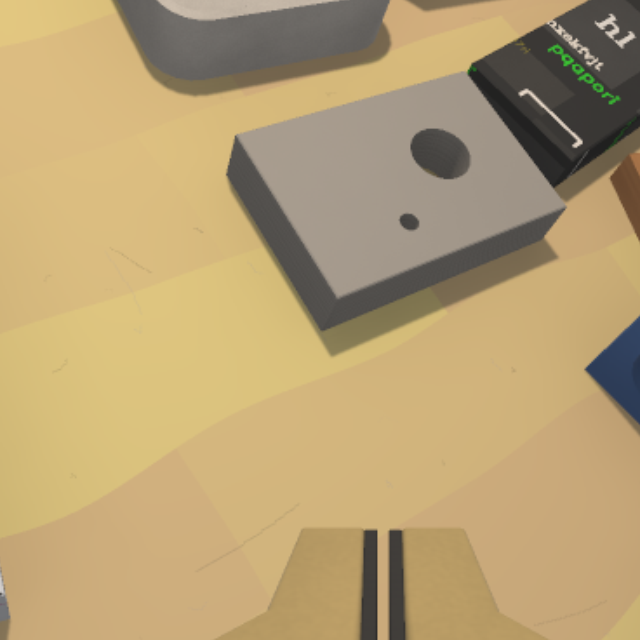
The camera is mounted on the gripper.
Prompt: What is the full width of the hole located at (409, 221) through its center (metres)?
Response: 0.007 metres

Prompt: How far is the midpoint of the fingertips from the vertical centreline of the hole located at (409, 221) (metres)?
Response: 0.165 metres

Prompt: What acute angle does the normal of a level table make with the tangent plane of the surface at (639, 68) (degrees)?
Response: 90°

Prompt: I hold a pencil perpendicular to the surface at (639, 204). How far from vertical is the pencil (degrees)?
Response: 90°

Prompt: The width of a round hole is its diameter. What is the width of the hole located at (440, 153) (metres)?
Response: 0.023 metres

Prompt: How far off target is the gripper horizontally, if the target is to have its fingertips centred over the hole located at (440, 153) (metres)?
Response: 0.199 metres

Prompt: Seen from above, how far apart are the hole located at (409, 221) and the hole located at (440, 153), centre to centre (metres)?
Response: 0.035 metres

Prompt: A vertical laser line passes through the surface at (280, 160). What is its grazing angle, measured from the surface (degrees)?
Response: 90°

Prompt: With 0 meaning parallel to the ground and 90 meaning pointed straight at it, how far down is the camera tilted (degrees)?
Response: 58°

